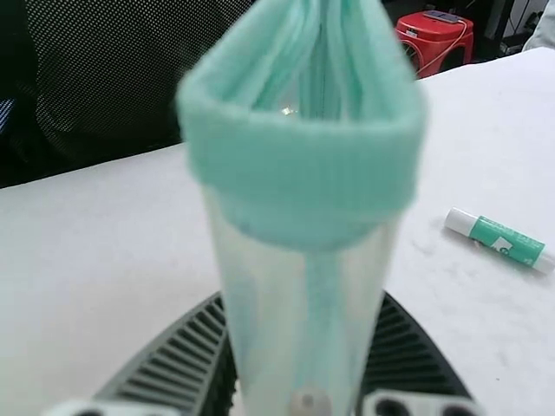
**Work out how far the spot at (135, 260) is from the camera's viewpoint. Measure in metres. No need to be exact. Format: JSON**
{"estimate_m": 0.31}

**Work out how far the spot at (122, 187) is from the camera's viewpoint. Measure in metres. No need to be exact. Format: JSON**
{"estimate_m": 0.37}

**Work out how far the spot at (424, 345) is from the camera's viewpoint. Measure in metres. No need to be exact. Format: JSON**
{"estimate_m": 0.09}

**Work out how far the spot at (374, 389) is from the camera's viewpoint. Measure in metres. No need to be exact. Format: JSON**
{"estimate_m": 0.08}

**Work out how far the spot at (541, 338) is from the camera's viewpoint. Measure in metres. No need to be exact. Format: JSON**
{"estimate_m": 0.23}

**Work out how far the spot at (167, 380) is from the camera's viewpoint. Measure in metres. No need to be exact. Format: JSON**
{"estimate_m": 0.09}

